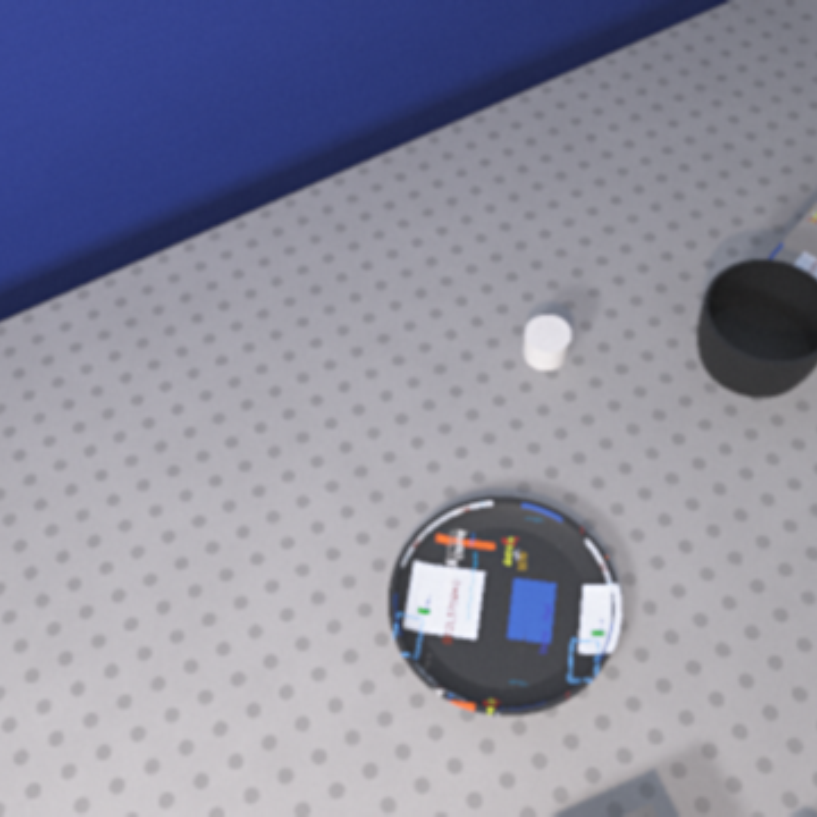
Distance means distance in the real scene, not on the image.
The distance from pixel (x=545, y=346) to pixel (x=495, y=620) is 8.3 in.
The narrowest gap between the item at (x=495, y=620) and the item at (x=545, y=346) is 4.5 in.
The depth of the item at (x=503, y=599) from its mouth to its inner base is 0.3 in.
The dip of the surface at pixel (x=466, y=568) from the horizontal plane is 0°.
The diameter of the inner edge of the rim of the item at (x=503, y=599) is 5.7 in.
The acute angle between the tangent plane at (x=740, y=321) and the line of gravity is 90°.
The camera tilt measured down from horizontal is 59°.
